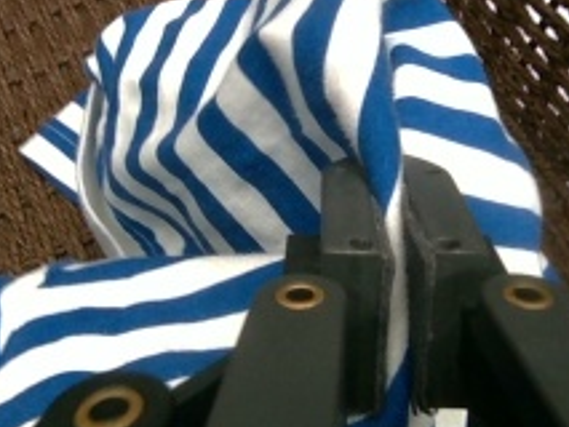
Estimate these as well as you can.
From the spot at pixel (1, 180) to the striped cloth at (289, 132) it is 152 mm.
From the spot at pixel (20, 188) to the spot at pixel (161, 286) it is 116 mm.
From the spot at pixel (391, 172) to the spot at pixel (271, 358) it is 43 mm.
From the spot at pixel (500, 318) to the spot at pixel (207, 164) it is 96 mm.
